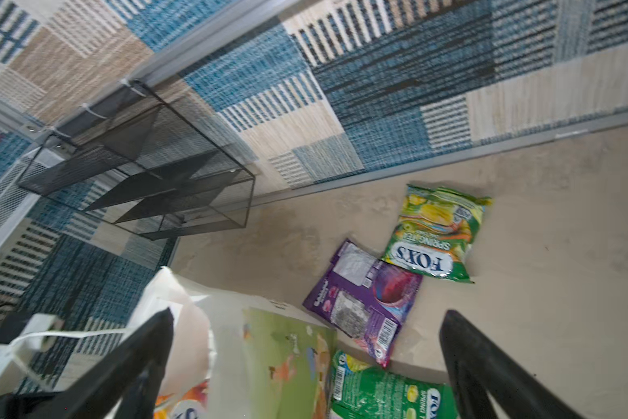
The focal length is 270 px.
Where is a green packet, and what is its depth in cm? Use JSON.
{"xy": [441, 214], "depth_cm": 43.1}
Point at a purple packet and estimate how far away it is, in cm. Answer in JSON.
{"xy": [363, 296], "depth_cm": 42.8}
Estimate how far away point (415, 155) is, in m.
0.559
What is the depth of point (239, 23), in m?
0.343
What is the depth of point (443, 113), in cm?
47.5
